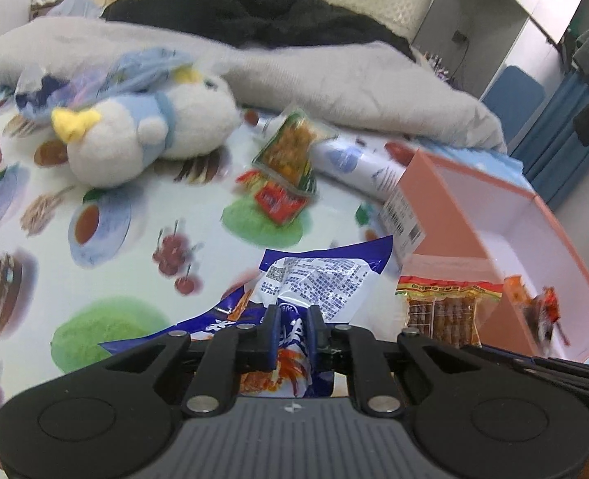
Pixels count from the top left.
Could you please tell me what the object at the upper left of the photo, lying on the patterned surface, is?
A plush toy
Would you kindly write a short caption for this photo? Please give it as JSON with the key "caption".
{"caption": "A robot gripper reaches over a patterned surface scattered with colourful packets"}
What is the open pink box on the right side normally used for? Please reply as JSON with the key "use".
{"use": "holding and storing items"}
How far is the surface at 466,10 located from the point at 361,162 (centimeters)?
Approx. 209.1 cm.
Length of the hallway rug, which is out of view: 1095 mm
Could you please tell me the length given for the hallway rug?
The hallway rug is given as 1095 mm long.
